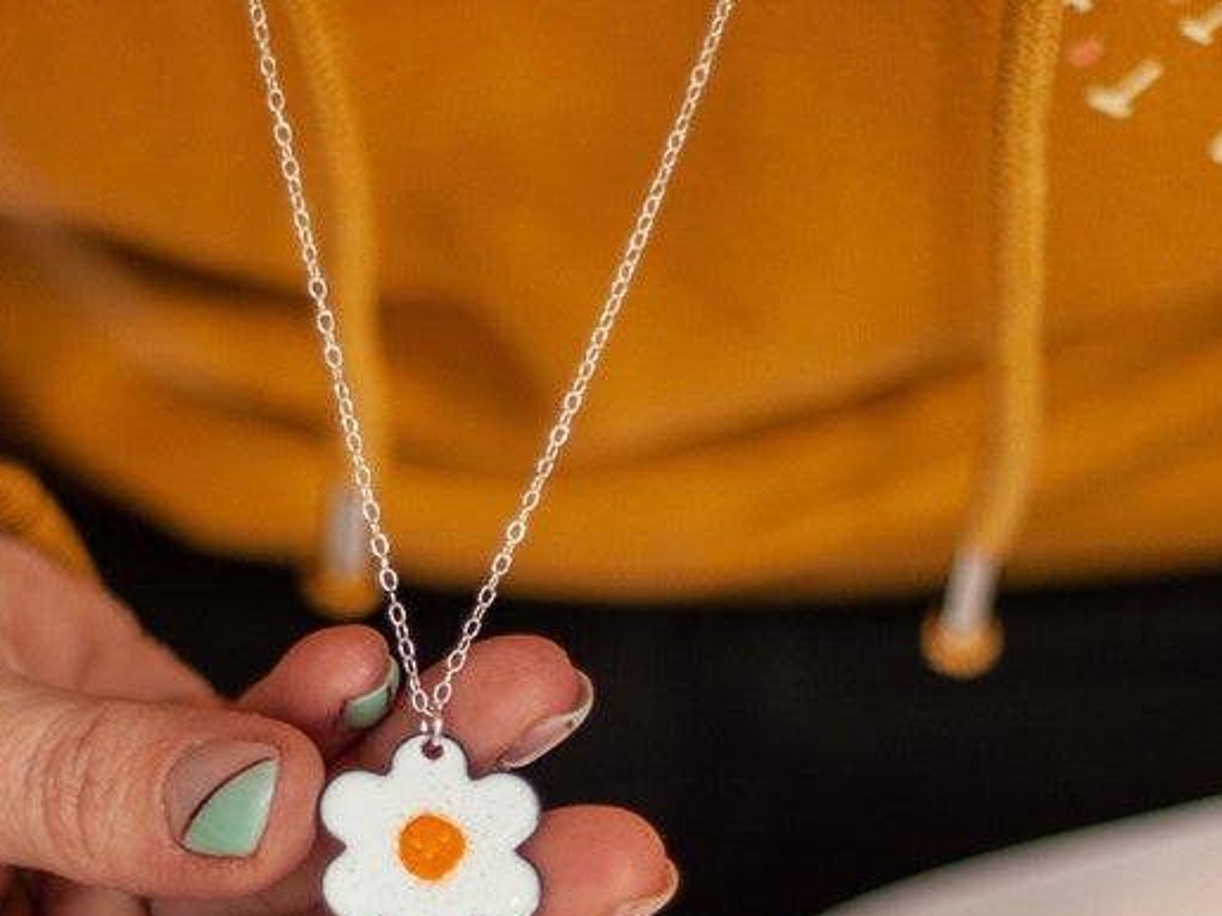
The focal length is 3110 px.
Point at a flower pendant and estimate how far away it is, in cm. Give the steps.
Position in the image: (430, 850)
Opposite edges: (321, 796), (535, 902)
Apparent size = sqrt((535 - 321)^2 + (902 - 796)^2) = 239 px
Real size ≈ 2.1 cm
Distance from the camera = focal length * real size / apparent size = 3110 * 2.1 / 239 = 27.3 cm
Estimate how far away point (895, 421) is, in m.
0.357
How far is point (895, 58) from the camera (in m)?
0.307
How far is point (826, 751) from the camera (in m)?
0.383
